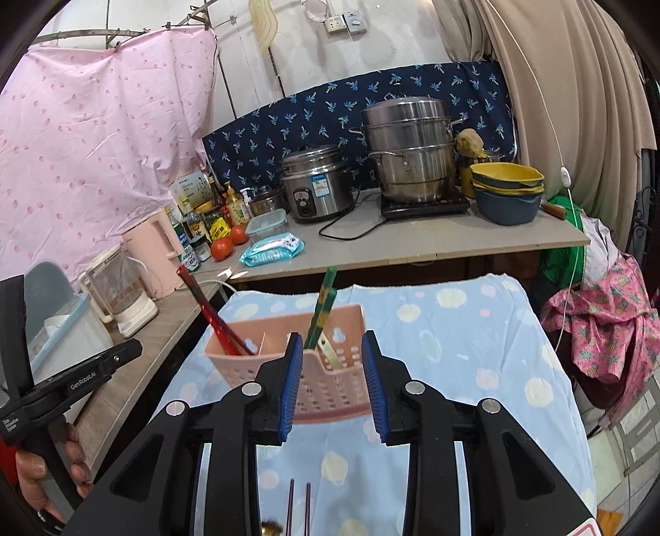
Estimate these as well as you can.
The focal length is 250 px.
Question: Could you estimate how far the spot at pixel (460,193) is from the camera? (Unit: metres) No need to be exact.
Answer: 0.73

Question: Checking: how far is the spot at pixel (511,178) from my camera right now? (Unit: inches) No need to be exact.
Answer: 25

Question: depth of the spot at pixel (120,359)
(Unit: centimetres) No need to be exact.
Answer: 16

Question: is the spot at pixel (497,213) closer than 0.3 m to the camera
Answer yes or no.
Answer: No.

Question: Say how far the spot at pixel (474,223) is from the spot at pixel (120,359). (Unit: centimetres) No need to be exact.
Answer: 80

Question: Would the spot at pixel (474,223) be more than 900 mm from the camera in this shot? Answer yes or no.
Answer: No.

